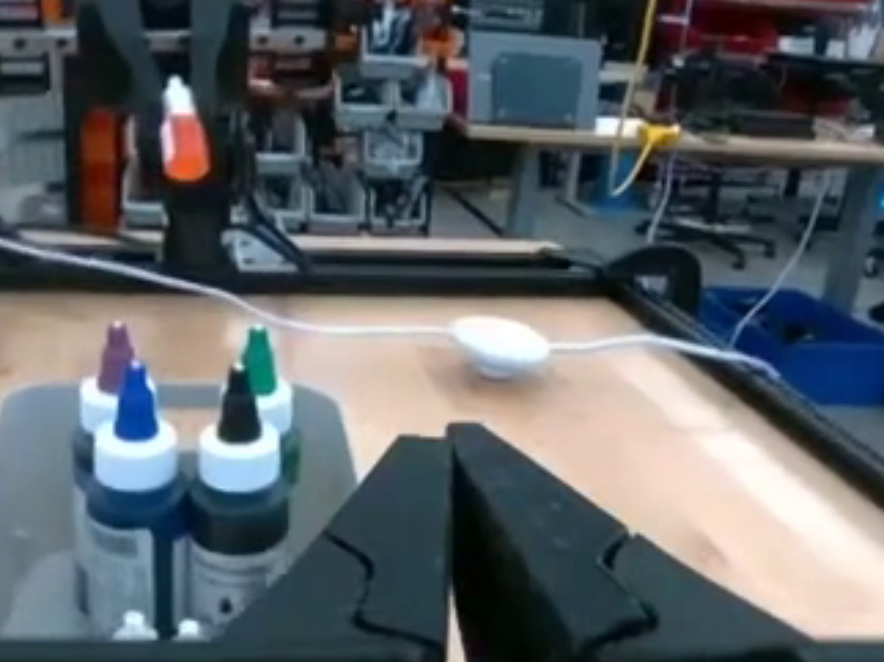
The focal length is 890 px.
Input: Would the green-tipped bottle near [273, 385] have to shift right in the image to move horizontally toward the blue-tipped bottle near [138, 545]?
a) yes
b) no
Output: b) no
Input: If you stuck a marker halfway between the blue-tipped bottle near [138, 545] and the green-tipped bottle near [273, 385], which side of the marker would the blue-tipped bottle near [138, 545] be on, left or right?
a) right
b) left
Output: b) left
